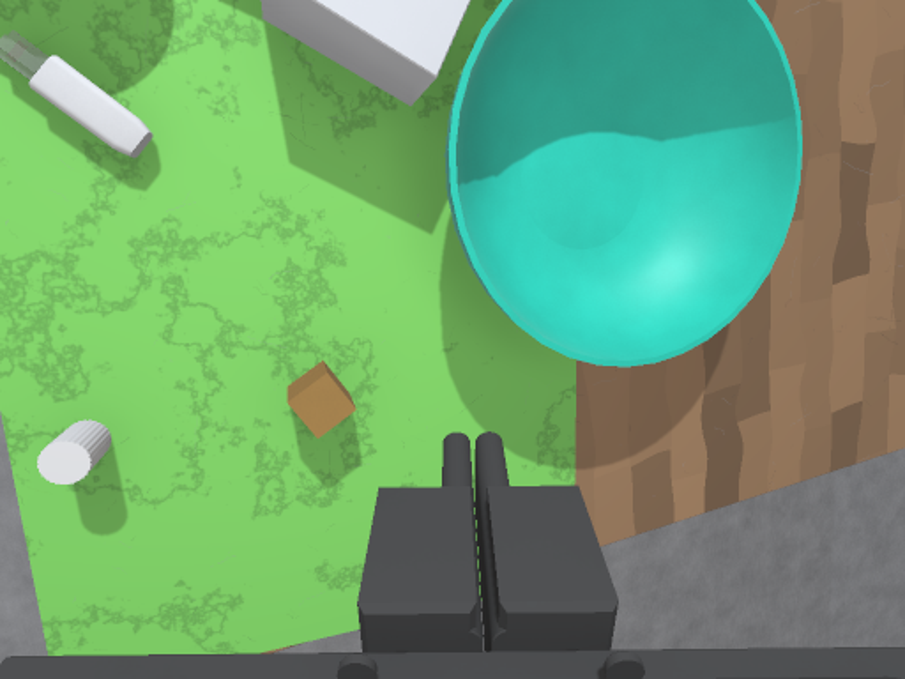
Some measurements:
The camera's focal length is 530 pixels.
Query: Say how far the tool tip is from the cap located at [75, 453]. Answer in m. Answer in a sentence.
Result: Right now, the cap located at [75, 453] is 0.184 meters from the gripper tips.
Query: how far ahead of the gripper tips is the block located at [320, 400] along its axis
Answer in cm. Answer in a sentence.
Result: To be level with the block located at [320, 400], the gripper must still advance 11.1 centimeters.
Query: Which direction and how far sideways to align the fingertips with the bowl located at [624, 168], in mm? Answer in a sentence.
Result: Measured left/right from the fingertips, the bowl located at [624, 168] sits 92 millimeters to the right.
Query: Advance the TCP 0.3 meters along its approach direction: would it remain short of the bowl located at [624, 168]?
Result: no
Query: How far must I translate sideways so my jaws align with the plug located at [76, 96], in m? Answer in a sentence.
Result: Centering the tool tip on the plug located at [76, 96] calls for a sideways translation of 0.151 meters to the left.
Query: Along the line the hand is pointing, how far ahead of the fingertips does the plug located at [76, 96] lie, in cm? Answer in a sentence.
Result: The remaining forward travel before the fingers are even with the plug located at [76, 96] is 13.0 centimeters.
